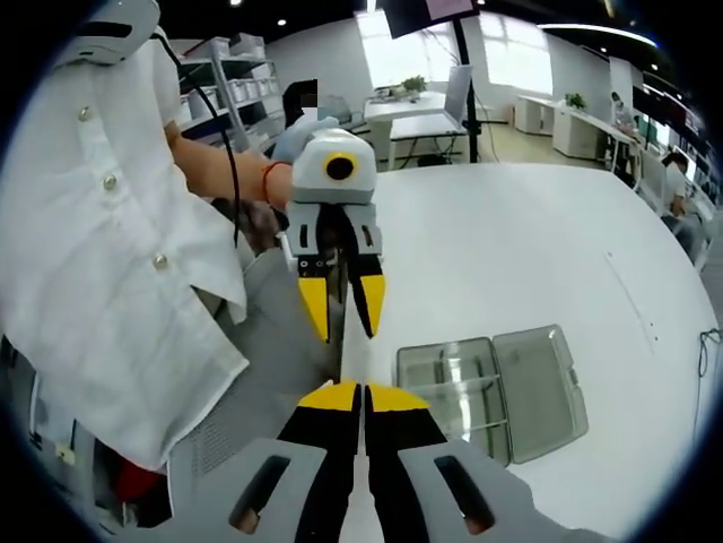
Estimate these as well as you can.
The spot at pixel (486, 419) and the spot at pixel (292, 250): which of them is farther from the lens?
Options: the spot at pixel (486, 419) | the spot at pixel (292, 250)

the spot at pixel (486, 419)

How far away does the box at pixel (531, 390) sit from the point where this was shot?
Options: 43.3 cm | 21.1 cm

21.1 cm

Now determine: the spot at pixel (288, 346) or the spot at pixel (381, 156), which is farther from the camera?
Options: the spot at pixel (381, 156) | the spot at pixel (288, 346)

the spot at pixel (381, 156)

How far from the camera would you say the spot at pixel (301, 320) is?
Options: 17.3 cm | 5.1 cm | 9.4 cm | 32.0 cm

32.0 cm

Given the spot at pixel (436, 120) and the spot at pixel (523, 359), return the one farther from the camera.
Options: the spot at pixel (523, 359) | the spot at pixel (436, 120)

the spot at pixel (436, 120)

